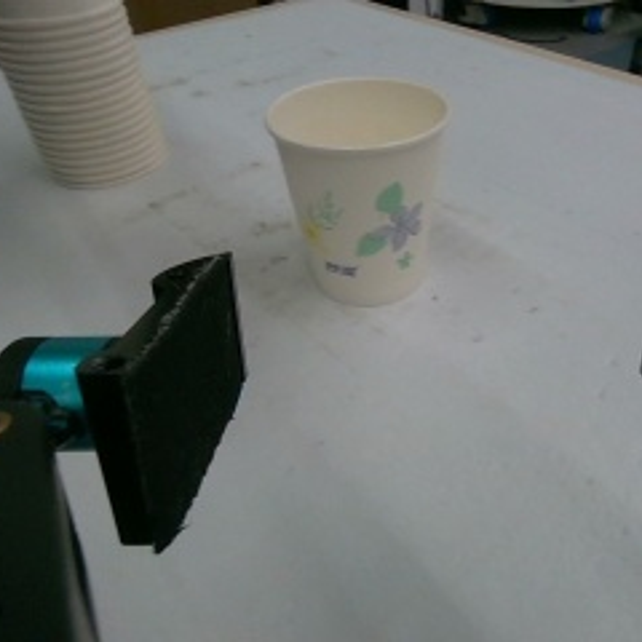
Taking its longest dimension, the cup at [357, 127] measures about 10 centimetres.
Edge to edge, the cup at [357, 127] spans 6 centimetres.
The range from the camera to the cup at [357, 127] is 26 centimetres.
